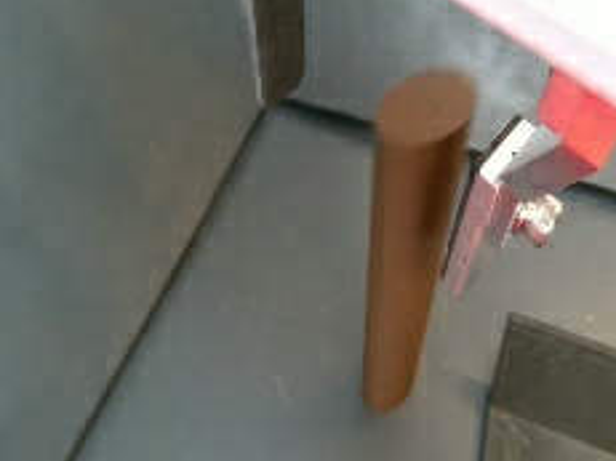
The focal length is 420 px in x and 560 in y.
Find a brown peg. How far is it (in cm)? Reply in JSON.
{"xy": [422, 121], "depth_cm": 12.1}
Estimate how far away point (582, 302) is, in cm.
26.5
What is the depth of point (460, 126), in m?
0.119
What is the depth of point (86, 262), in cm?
23.9
